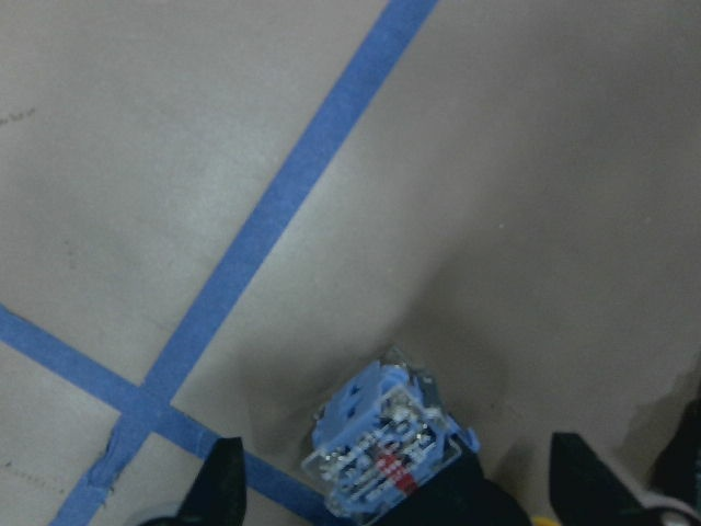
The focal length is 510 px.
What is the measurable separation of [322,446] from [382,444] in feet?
0.049

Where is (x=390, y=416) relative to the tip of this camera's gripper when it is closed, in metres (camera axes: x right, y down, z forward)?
(-0.004, -0.021, -0.038)

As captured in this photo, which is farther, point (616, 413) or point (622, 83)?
point (616, 413)

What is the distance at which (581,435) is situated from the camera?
15.6 centimetres

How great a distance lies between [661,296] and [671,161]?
3.8 cm

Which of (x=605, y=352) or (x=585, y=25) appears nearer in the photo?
(x=585, y=25)

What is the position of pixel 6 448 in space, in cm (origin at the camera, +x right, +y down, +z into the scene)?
(-10.5, 5.5, 15.2)

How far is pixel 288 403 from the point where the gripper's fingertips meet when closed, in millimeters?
37

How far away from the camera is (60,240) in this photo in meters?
0.138

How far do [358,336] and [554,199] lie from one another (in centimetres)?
6.7

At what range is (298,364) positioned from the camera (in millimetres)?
148

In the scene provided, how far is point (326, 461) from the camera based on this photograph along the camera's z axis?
4.89 inches

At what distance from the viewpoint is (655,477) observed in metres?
0.159

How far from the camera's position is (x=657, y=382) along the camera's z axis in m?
0.153

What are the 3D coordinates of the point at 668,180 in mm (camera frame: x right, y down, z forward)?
(86, -23, 139)

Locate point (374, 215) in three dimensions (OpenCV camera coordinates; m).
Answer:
(0.006, -0.014, 0.139)

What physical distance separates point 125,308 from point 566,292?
125 millimetres

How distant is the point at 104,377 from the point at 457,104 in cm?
12.5

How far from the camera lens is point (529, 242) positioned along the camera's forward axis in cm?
14.2

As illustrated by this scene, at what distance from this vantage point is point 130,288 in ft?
0.465

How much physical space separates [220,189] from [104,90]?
38 millimetres

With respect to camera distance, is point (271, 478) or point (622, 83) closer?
point (622, 83)

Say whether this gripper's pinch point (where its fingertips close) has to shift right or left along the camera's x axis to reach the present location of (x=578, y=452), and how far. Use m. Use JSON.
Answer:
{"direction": "right", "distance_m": 0.045}

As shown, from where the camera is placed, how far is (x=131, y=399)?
149 mm
